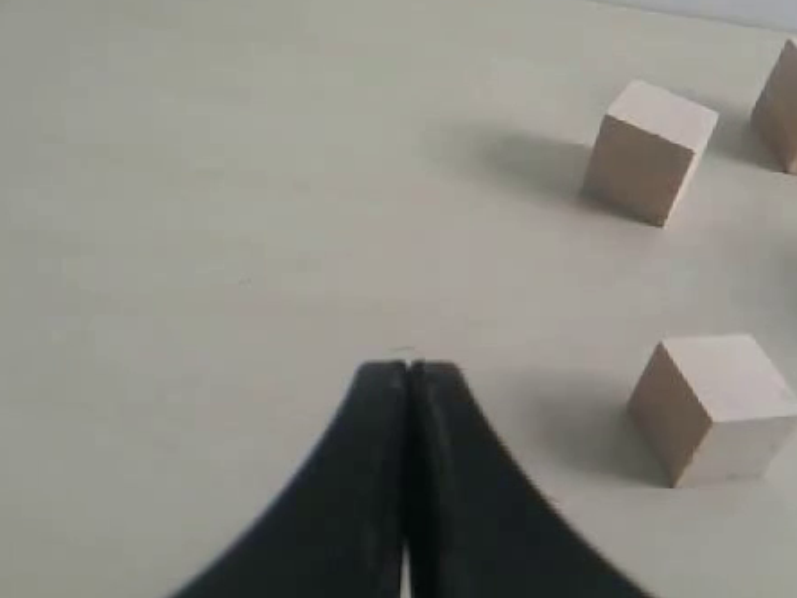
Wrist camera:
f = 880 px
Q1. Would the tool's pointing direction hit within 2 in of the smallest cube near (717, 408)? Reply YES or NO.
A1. NO

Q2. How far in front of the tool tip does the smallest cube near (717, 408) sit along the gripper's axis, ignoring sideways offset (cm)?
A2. 16.2

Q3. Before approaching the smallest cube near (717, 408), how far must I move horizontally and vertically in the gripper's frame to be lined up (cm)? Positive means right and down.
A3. (10.6, 10.8)

